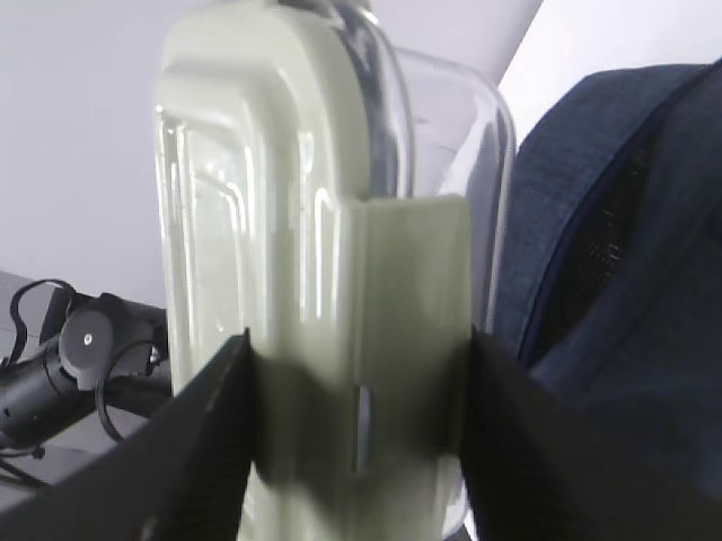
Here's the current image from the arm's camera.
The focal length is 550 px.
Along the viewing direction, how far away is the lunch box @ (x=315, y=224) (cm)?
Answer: 9.0 cm
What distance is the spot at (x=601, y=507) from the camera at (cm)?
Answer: 6.1 cm
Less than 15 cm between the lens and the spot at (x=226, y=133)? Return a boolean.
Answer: True
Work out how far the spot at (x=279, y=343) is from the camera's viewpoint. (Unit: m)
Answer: 0.100 m
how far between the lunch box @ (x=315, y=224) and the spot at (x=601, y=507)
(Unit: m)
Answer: 0.055 m
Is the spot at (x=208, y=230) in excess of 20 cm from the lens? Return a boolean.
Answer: False
